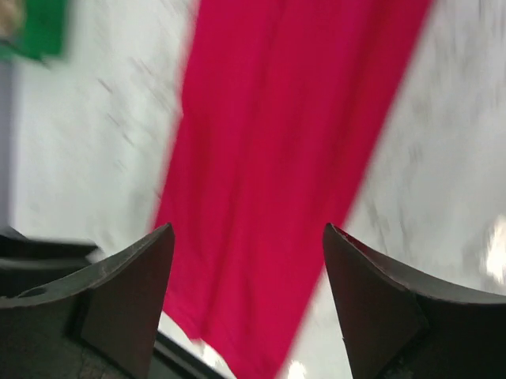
Operator: What lateral correction lines the TCP up with the fabric at x=292, y=80 (cm)? Count right as positive.
Robot: 3.5
Operator: Tell me whether the jaws would still fall short of the fabric at x=292, y=80 once pushed 26 centimeters along their axis.
Robot: No.
